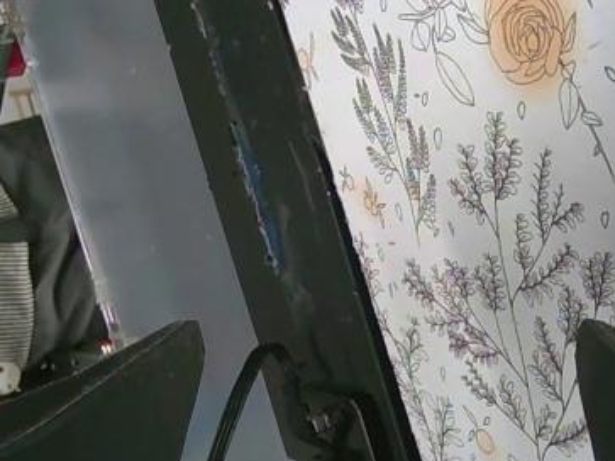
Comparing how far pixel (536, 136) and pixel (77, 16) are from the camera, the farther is pixel (77, 16).
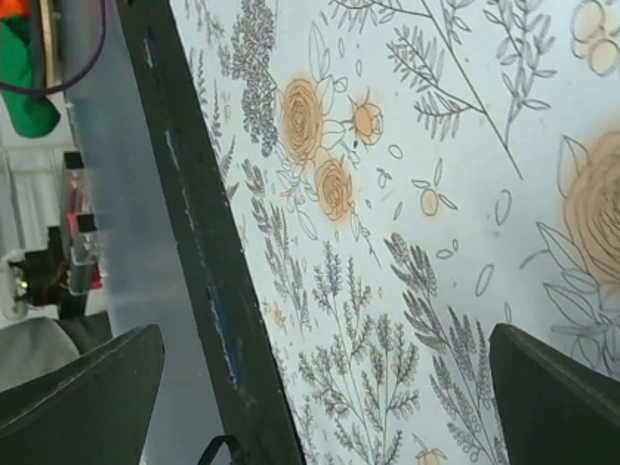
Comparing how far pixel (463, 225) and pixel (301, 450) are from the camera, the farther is pixel (301, 450).
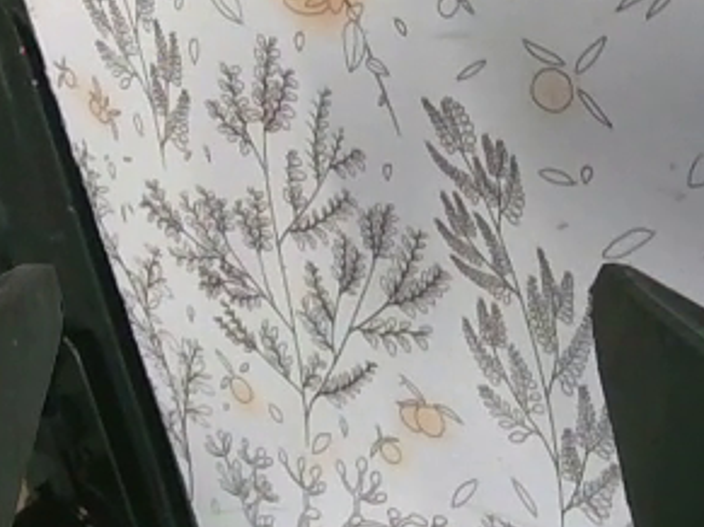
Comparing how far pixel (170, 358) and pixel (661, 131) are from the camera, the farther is pixel (170, 358).
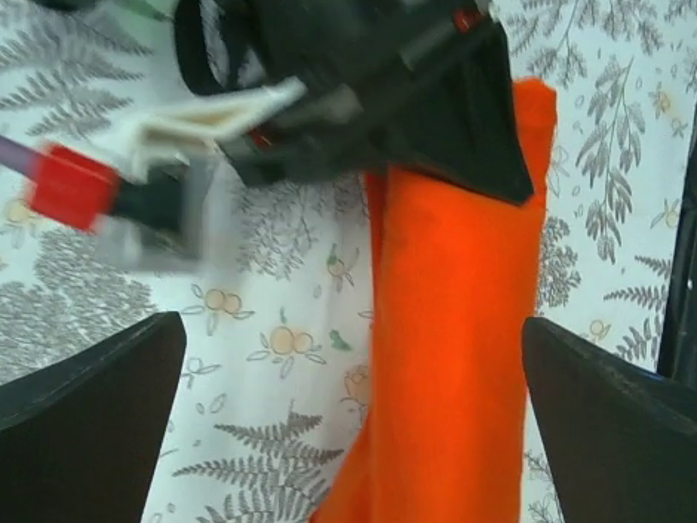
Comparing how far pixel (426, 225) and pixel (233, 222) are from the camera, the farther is pixel (233, 222).
